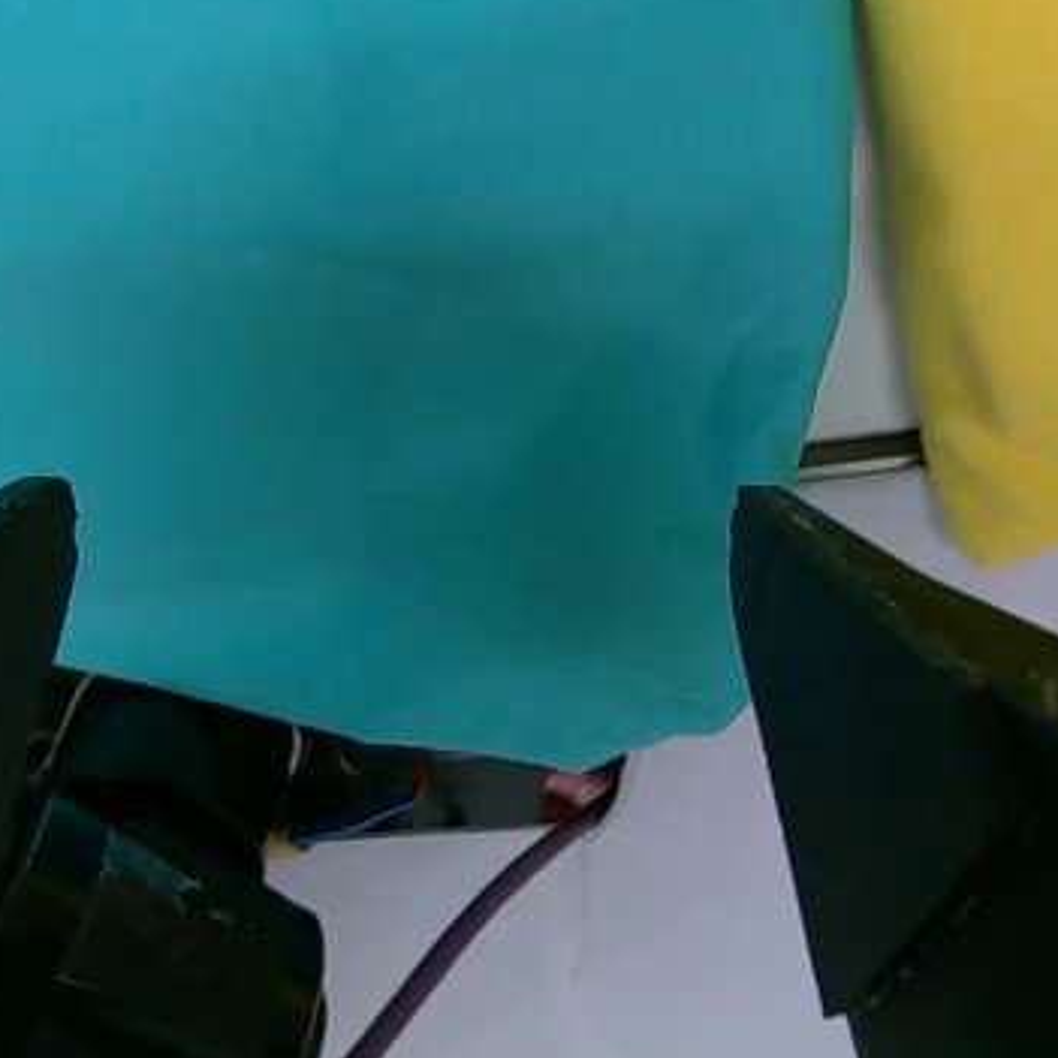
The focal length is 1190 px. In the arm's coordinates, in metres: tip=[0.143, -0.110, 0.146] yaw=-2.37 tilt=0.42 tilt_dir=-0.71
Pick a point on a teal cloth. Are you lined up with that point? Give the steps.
Teal cloth: at (194, 94)
Spot straight below the gripper: (437, 229)
Error right in the picture ≈ -0.049 m
Error up in the picture ≈ 0.027 m
Picture right, in the arm's axes = (cos(yaw), sin(yaw)) = (cos(-2.37), sin(-2.37)) = (-0.717, -0.697)
Picture up, in the arm's axes = (-sin(yaw), cos(yaw)) = (0.697, -0.717)
Move = error right * picture right + error up * picture up = -0.049 * (-0.717, -0.697) + 0.027 * (0.697, -0.717) = (0.054, 0.015) m
Goal = tip + move = (0.143, -0.110) + (0.054, 0.015) = (0.197, -0.095) m
Distance to move = sqrt(0.054^2 + 0.015^2) = 0.056 m
Lined up (within 0.02 m)? 0.056 >= 0.02, so no
